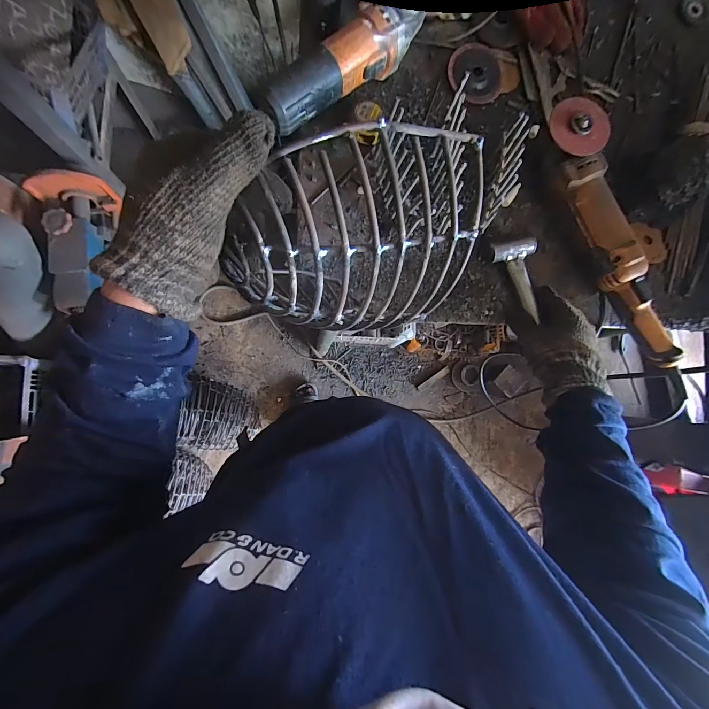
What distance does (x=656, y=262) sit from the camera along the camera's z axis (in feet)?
1.728

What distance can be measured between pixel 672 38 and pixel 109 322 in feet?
3.061

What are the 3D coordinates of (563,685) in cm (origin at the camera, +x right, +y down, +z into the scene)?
(9.8, 15.5, 15.7)

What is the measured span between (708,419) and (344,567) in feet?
5.661

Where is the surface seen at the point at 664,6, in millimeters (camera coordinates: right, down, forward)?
(526, -590, 570)

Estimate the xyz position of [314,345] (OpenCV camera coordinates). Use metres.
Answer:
(-0.149, -0.033, 1.256)

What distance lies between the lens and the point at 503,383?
130.6cm

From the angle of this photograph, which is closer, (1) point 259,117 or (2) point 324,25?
(1) point 259,117

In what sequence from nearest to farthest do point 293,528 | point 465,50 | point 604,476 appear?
point 293,528, point 604,476, point 465,50

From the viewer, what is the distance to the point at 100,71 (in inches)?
36.51

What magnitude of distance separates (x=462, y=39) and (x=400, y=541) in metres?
0.691

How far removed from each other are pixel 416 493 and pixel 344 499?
65 millimetres

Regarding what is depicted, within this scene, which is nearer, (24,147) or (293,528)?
(293,528)

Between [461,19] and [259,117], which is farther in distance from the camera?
[461,19]

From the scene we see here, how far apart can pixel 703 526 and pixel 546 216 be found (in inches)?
48.75

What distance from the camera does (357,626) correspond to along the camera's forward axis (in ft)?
0.499

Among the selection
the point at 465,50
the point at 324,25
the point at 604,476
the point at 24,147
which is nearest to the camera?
the point at 604,476

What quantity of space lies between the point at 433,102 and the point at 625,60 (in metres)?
0.352

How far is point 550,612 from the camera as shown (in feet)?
0.621

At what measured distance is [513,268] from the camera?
1.573 feet

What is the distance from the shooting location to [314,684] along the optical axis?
127mm

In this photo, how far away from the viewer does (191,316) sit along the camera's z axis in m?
0.251

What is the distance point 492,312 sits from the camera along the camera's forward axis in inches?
19.03
